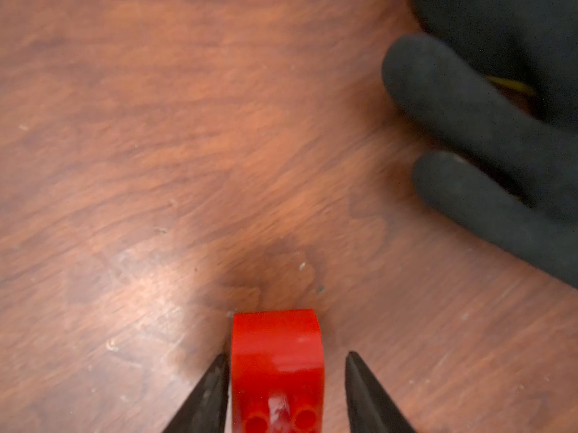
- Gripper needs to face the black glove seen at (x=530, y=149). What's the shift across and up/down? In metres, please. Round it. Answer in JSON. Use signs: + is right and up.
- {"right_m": 0.08, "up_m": 0.07}
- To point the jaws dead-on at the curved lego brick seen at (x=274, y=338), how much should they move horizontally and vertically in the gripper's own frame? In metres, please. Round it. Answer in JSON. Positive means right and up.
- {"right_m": -0.01, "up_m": 0.02}
